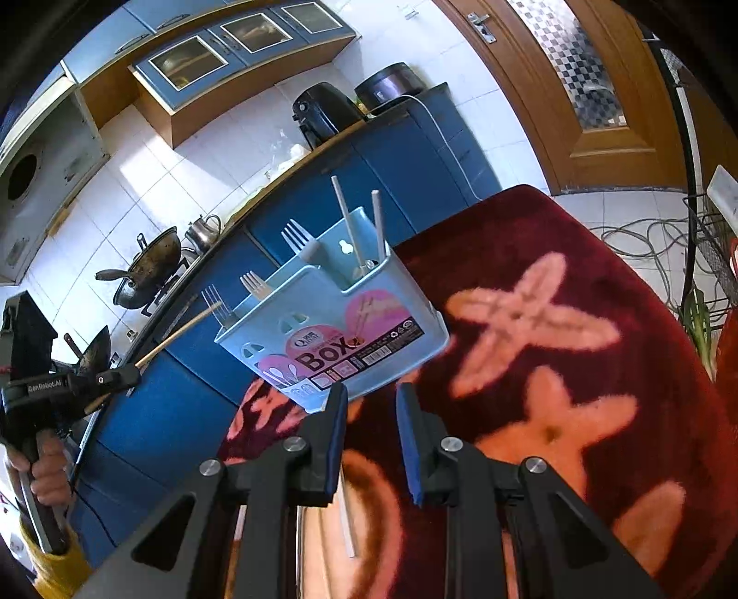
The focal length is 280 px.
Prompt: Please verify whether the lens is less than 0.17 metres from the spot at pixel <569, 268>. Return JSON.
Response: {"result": false}

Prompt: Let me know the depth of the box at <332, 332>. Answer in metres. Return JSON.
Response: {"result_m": 0.240}

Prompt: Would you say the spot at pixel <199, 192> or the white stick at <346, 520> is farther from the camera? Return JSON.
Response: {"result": "spot at pixel <199, 192>"}

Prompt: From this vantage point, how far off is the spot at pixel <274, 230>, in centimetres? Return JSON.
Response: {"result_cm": 72.8}

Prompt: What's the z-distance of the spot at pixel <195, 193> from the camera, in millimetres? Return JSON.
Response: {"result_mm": 974}

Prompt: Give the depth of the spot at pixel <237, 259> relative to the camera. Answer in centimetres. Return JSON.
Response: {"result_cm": 67.9}

